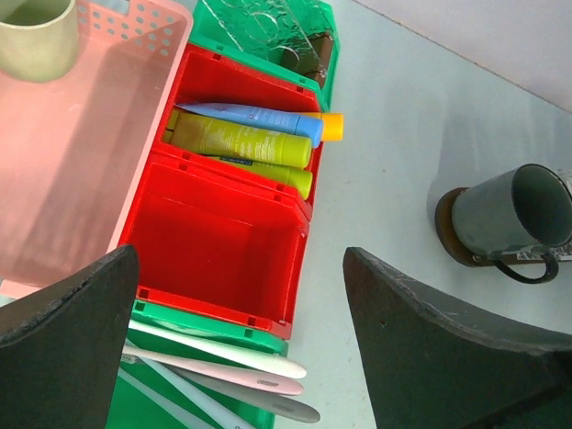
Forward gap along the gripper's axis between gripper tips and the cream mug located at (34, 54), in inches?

approx. 9.9 in

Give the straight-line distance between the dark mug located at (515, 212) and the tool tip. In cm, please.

approx. 36.3 cm

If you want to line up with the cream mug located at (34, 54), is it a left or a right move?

left

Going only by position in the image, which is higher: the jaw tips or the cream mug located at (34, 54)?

the cream mug located at (34, 54)

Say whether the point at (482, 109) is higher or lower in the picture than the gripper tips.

higher

